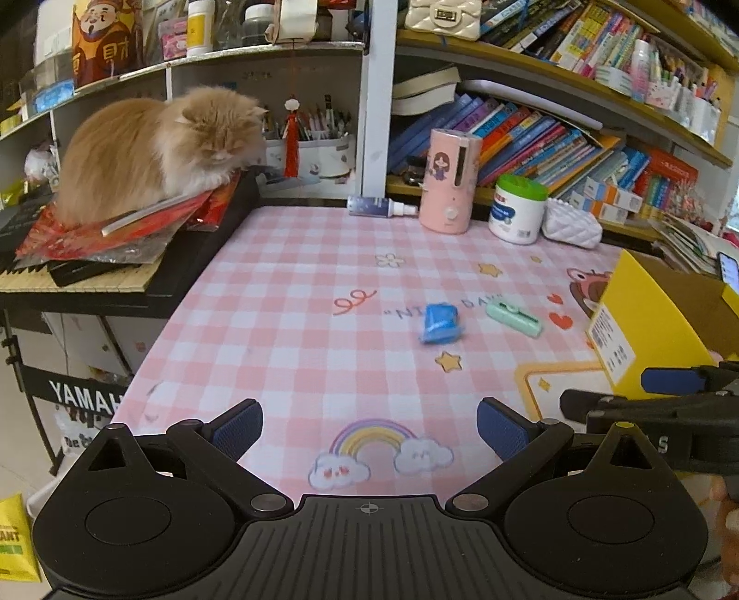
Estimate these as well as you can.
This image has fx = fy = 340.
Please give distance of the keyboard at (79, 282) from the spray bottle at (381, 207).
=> ~19.6 inches.
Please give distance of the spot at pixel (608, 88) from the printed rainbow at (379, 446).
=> ~28.8 inches.
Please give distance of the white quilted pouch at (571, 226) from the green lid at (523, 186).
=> ~5.2 inches.
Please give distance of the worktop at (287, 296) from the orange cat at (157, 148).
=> ~12.6 inches.
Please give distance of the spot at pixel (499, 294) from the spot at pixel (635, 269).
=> ~7.1 inches.
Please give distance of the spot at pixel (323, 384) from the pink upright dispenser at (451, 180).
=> ~14.6 inches.
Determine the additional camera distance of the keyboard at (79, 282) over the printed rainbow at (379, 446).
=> ~4.5 inches.
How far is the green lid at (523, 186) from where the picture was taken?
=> ~19.6 inches.
